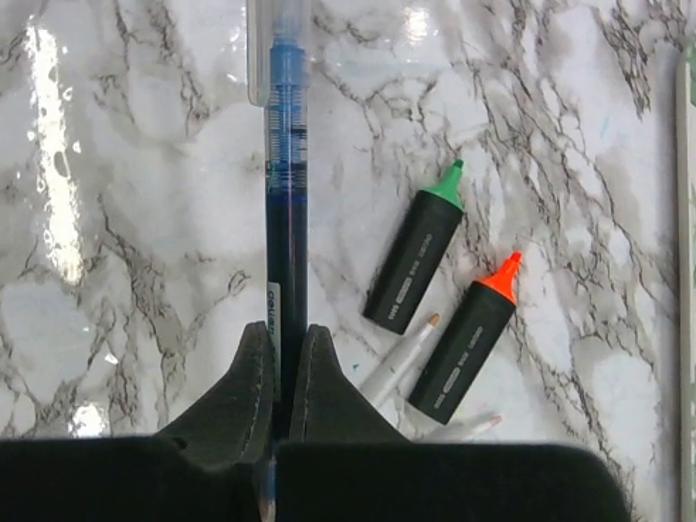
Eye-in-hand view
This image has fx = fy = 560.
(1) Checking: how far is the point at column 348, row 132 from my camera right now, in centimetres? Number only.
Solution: 30.2
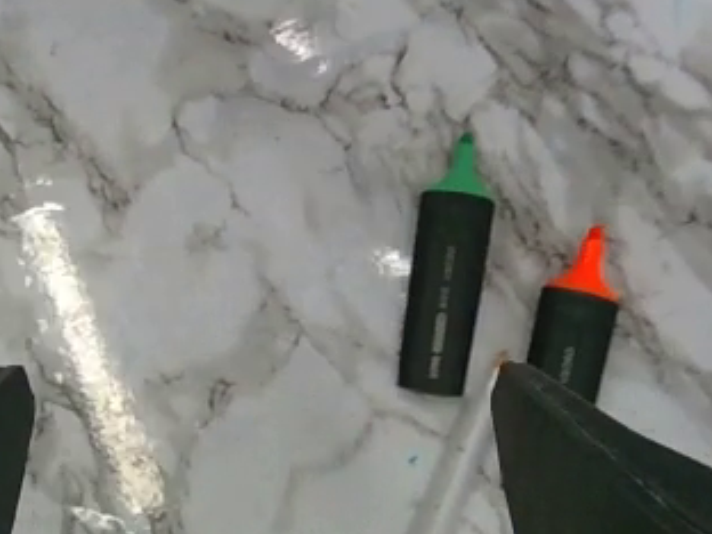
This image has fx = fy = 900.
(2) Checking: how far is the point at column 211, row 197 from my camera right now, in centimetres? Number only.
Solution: 35.3
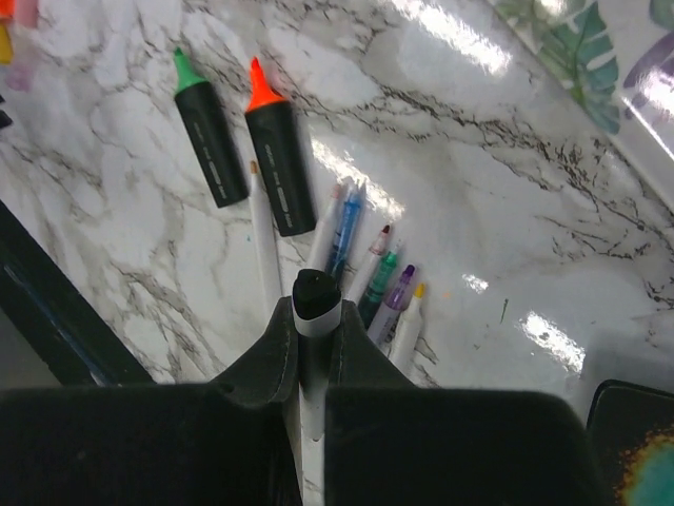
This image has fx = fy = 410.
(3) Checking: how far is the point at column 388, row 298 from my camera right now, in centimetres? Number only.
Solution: 22.4
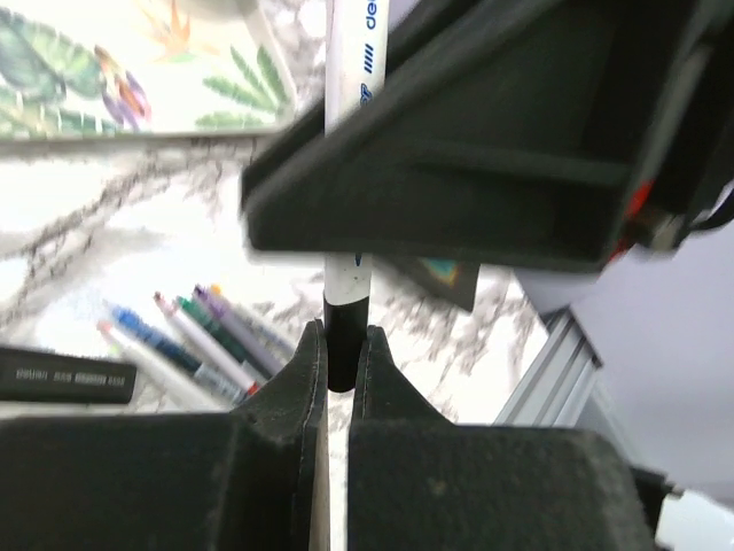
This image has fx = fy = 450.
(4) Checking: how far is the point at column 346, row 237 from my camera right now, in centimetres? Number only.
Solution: 9.6
